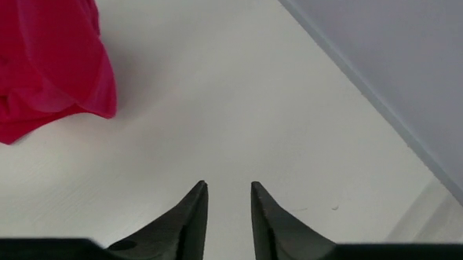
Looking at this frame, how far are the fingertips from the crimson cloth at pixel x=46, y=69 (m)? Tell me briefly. Distance from the fingertips to the crimson cloth: 0.232 meters.
